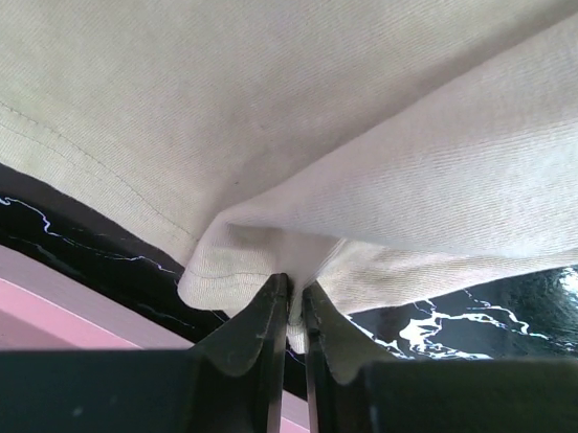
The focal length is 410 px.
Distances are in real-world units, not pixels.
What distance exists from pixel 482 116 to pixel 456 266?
0.184ft

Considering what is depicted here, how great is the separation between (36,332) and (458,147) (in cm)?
25.5

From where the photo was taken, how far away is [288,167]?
12.9cm

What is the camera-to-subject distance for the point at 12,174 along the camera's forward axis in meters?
0.178

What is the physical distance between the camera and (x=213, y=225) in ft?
0.484

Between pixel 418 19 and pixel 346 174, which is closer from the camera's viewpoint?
pixel 418 19

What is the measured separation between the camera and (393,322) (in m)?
0.178

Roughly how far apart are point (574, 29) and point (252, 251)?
0.377 ft

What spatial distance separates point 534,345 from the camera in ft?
0.524

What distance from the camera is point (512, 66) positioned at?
0.087 meters

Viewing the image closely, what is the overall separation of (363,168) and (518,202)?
0.041 meters

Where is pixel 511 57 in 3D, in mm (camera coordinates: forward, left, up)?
(87, -48, 34)

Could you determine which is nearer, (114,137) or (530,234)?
(530,234)

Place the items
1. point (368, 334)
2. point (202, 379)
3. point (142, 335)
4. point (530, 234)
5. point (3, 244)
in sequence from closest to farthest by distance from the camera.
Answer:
point (202, 379), point (368, 334), point (530, 234), point (142, 335), point (3, 244)

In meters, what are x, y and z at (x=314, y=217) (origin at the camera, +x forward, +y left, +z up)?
(0.126, -0.008, 0.000)

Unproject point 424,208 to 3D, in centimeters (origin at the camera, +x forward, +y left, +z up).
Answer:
(11.2, -3.7, 0.2)

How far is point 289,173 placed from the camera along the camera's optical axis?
0.130 metres

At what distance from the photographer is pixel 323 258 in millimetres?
140

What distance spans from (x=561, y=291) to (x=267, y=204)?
0.103 m

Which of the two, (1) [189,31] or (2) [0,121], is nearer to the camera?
(1) [189,31]

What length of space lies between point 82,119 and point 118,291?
130 millimetres

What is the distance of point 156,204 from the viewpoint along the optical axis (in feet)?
0.491

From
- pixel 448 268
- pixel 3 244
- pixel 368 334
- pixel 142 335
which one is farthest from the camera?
pixel 3 244
